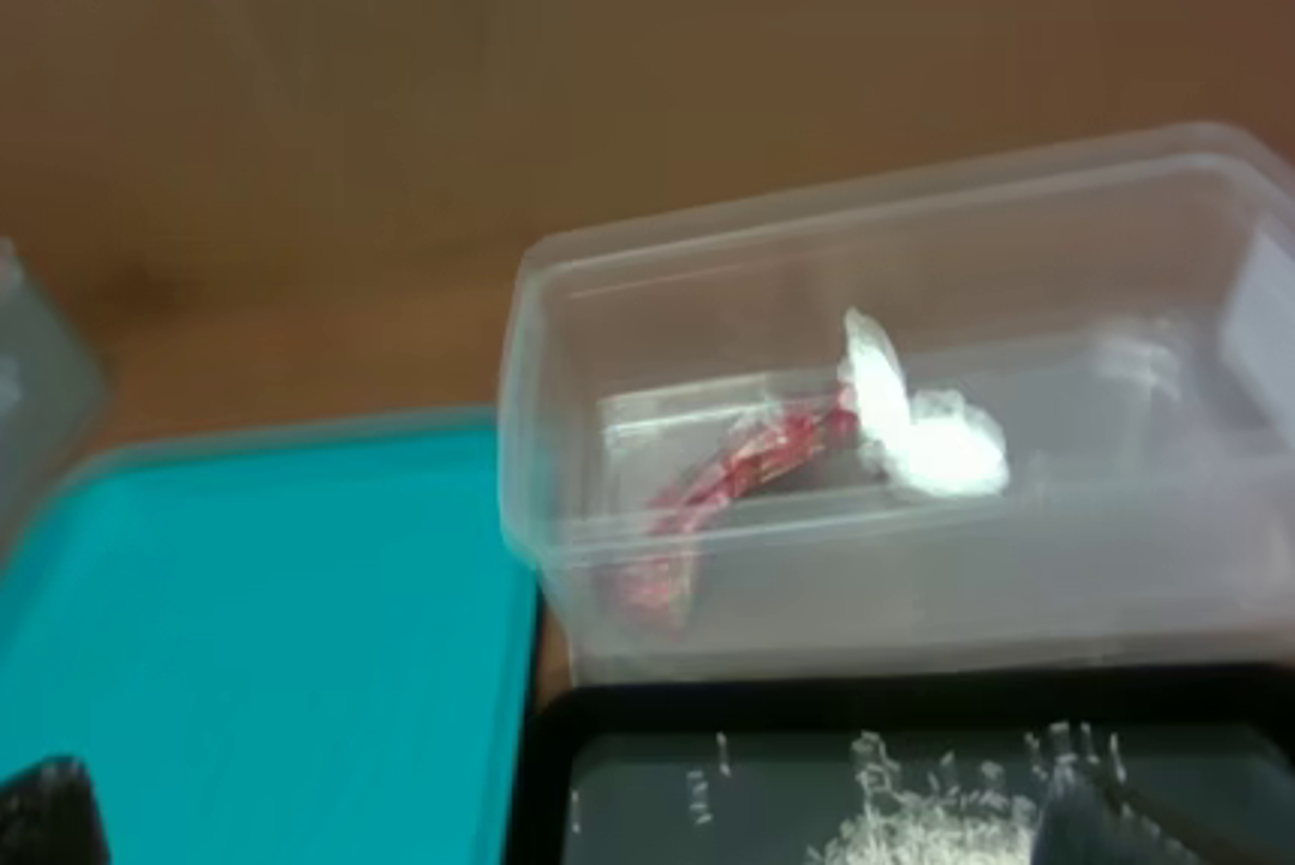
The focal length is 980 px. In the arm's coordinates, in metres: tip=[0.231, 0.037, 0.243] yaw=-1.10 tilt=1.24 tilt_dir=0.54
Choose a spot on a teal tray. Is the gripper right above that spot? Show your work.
Teal tray: at (248, 637)
Spot straight below the gripper: below the picture
Gap right in the picture ≈ -0.214 m
Gap up in the picture ≈ 0.236 m
Picture right, in the arm's axes = (cos(yaw), sin(yaw)) = (cos(-1.10), sin(-1.10)) = (0.454, -0.891)
Picture up, in the arm's axes = (-sin(yaw), cos(yaw)) = (0.891, 0.454)
Move = gap right × picture right + gap up × picture up = -0.214 × (0.454, -0.891) + 0.236 × (0.891, 0.454) = (0.113, 0.298) m
Target = tip + move = (0.231, 0.037) + (0.113, 0.298) = (0.344, 0.335) m
Length of the move = √(0.113² + 0.298²) = 0.319 m
Lined up (within 0.02 m)? 0.319 ≥ 0.02, so no
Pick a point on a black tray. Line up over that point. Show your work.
Black tray: at (1257, 748)
Spot straight below the gripper: below the picture
Gap right in the picture ≈ 0.182 m
Gap up in the picture ≈ 0.125 m
Picture right, in the arm's axes = (cos(yaw), sin(yaw)) = (cos(-1.10), sin(-1.10)) = (0.454, -0.891)
Picture up, in the arm's axes = (-sin(yaw), cos(yaw)) = (0.891, 0.454)
Move = gap right × picture right + gap up × picture up = 0.182 × (0.454, -0.891) + 0.125 × (0.891, 0.454) = (0.194, -0.105) m
Target = tip + move = (0.231, 0.037) + (0.194, -0.105) = (0.425, -0.068) m
Length of the move = √(0.194² + (-0.105)²) = 0.221 m
Lined up to begin with (within 0.02 m)? 0.221 ≥ 0.02, so no
